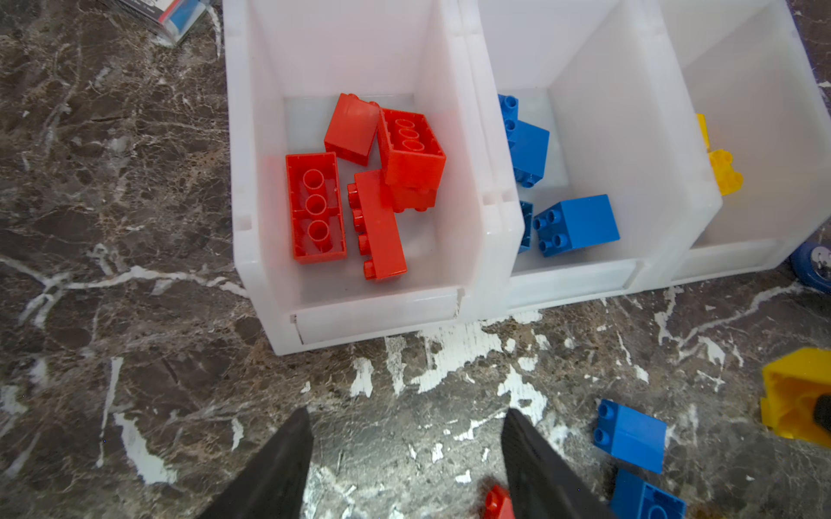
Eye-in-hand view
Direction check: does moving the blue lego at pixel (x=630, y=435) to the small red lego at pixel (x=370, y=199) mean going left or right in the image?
Left.
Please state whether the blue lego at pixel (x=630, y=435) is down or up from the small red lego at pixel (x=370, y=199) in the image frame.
Down.
